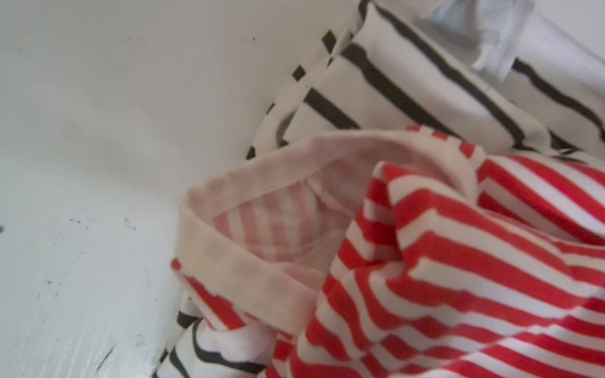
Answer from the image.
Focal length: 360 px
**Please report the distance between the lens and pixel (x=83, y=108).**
5.8 in.

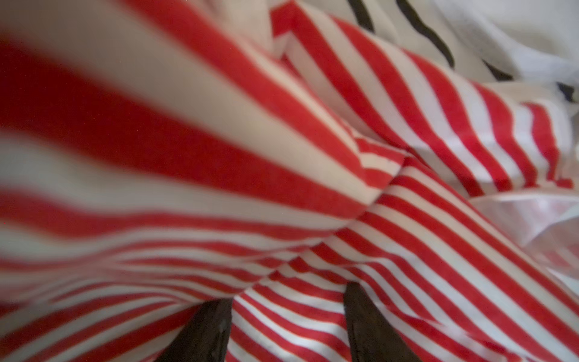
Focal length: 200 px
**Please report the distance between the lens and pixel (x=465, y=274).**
3.4 in.

